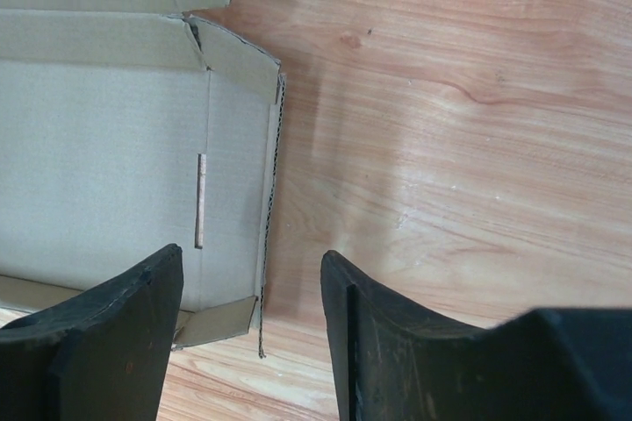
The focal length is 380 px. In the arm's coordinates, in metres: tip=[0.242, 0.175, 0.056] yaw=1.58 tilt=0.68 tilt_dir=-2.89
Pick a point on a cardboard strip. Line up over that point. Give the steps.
Cardboard strip: pixel (71, 37)
Spot straight below the gripper: (271, 225)
Error right in the picture ~ -0.094 m
Error up in the picture ~ 0.092 m
Picture right, in the arm's axes = (cos(yaw), sin(yaw)) = (cos(1.58), sin(1.58)) = (-0.009, 1.000)
Picture up, in the arm's axes = (-sin(yaw), cos(yaw)) = (-1.000, -0.009)
Move = error right * picture right + error up * picture up = -0.094 * (-0.009, 1.000) + 0.092 * (-1.000, -0.009) = (-0.091, -0.095) m
Goal = tip + move = (0.242, 0.175) + (-0.091, -0.095) = (0.151, 0.080) m
Distance to move = sqrt((-0.091)**2 + (-0.095)**2) = 0.132 m
Lined up already (within 0.02 m)? 0.132 >= 0.02, so no
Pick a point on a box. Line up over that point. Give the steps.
Box: pixel (89, 113)
Spot straight below the gripper: (271, 225)
Error right in the picture ~ -0.094 m
Error up in the picture ~ 0.057 m
Picture right, in the arm's axes = (cos(yaw), sin(yaw)) = (cos(1.58), sin(1.58)) = (-0.009, 1.000)
Picture up, in the arm's axes = (-sin(yaw), cos(yaw)) = (-1.000, -0.009)
Move = error right * picture right + error up * picture up = -0.094 * (-0.009, 1.000) + 0.057 * (-1.000, -0.009) = (-0.056, -0.095) m
Goal = tip + move = (0.242, 0.175) + (-0.056, -0.095) = (0.186, 0.080) m
Distance to move = sqrt((-0.056)**2 + (-0.095)**2) = 0.110 m
Lined up already (within 0.02 m)? 0.110 >= 0.02, so no
